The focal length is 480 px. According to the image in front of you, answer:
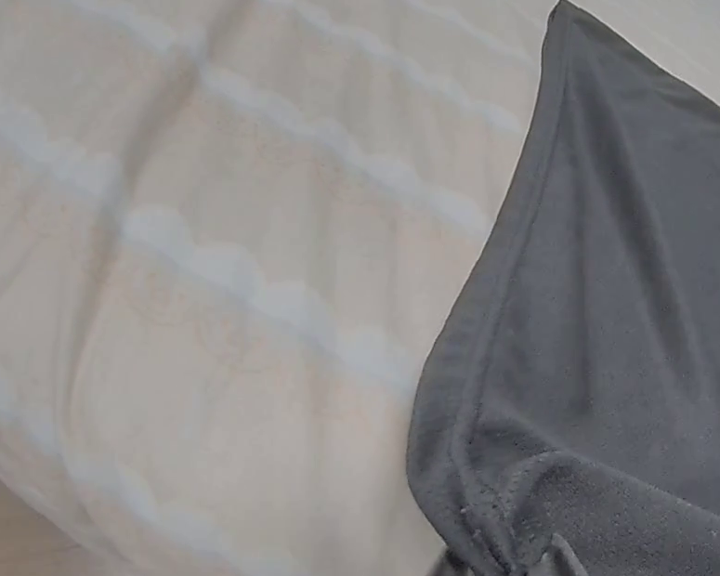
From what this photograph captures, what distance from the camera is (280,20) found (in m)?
0.240

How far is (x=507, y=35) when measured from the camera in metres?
0.296

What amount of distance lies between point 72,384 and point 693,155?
14.19 inches

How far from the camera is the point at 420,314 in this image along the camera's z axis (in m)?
0.170

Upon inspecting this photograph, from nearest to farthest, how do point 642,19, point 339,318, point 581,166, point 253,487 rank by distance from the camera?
1. point 253,487
2. point 339,318
3. point 581,166
4. point 642,19

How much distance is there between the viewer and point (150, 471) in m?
0.138

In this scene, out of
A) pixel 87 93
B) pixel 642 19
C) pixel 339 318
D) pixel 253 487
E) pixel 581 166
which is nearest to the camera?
pixel 253 487

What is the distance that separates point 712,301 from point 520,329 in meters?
0.125

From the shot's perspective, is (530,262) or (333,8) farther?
(333,8)

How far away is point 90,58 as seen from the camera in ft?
0.640

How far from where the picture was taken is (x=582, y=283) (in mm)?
188

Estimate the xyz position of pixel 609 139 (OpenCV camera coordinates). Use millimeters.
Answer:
(140, -88, 246)

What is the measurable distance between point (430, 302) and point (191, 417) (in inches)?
3.45

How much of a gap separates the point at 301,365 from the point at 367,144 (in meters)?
0.104

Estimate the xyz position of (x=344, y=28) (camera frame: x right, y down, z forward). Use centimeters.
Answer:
(-1.4, -14.0, 24.9)

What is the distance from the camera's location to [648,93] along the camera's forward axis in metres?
0.302

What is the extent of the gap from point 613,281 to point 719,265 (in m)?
0.092

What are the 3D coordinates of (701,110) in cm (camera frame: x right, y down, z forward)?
(26.9, -15.0, 31.2)

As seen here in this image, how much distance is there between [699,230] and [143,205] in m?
0.274

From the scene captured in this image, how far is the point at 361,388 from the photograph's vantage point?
0.499 feet

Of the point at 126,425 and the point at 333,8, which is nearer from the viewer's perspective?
the point at 126,425

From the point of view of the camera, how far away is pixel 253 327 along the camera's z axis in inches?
6.10
